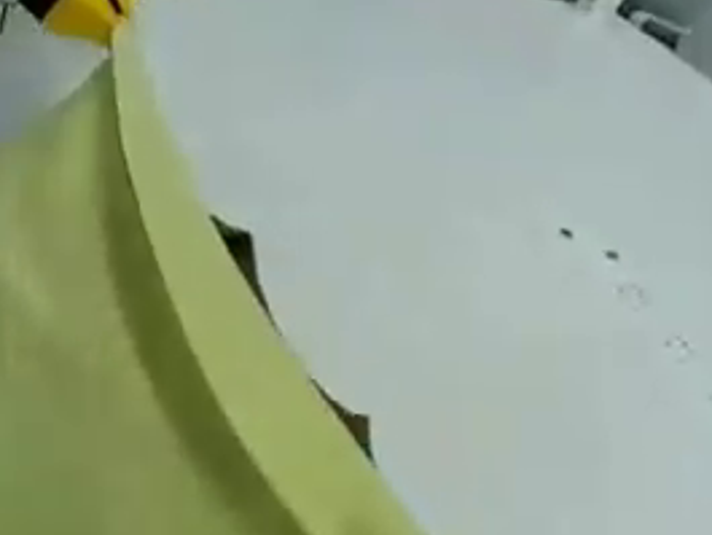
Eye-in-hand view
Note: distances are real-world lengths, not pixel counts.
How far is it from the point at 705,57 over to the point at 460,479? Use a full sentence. The point at 460,479 lies at a distance from the point at 705,57 of about 2273 millimetres.
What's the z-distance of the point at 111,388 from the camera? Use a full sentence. The camera is separated from the point at 111,388 by 188 millimetres.
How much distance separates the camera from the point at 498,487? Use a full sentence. The range from the camera to the point at 498,487 is 212 millimetres.
